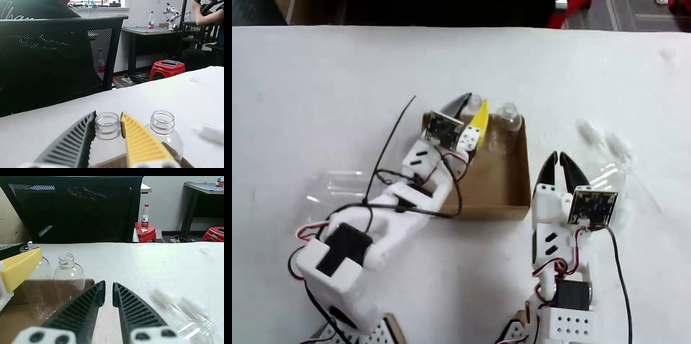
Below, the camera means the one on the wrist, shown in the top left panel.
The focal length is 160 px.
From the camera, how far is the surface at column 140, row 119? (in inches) Approx. 13.0in
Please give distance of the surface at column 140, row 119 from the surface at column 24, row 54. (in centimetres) Approx. 35.5cm
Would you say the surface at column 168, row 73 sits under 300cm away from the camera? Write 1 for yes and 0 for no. 1
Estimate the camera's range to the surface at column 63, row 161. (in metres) Approx. 0.081m
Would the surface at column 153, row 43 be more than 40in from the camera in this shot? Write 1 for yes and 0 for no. 1
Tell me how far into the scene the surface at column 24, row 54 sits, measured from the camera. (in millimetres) Approx. 443mm
